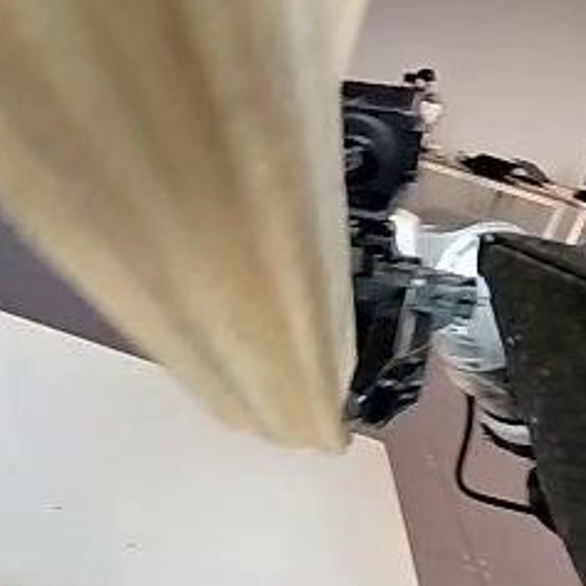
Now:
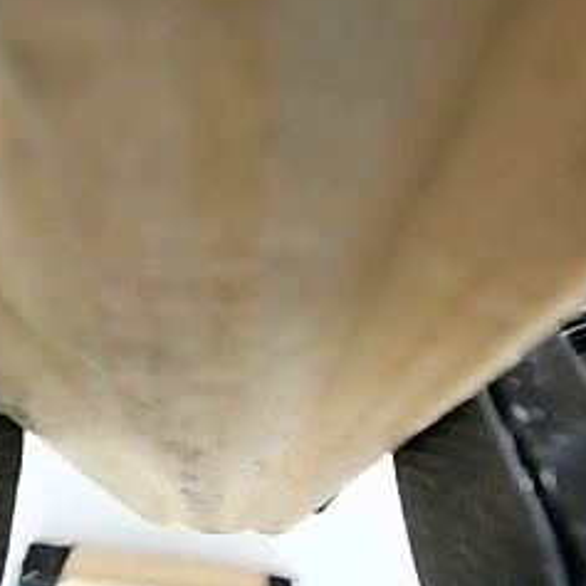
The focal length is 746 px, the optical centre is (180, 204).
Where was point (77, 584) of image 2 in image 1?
out of view
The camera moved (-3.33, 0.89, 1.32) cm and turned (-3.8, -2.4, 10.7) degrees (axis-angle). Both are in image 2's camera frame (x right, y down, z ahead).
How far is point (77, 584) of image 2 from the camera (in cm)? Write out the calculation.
Same point in image 1: out of view, so can't triangulate
Depth by eye ≈ 35.3 cm
